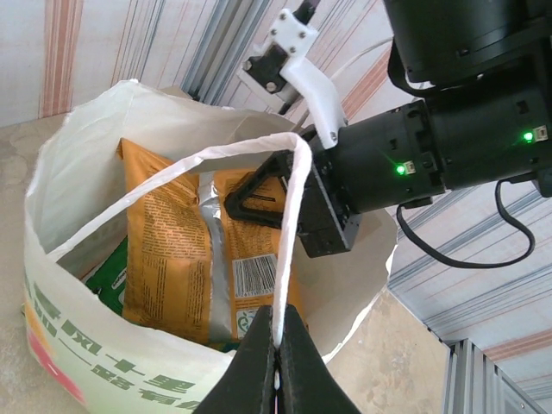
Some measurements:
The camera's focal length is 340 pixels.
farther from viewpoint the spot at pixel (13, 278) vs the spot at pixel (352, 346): The spot at pixel (352, 346).
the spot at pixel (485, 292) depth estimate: 60 centimetres.
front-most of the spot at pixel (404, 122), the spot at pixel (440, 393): The spot at pixel (404, 122).
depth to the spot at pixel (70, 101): 46 centimetres.
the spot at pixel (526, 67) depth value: 15 centimetres.
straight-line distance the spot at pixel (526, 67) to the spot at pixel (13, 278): 43 centimetres.
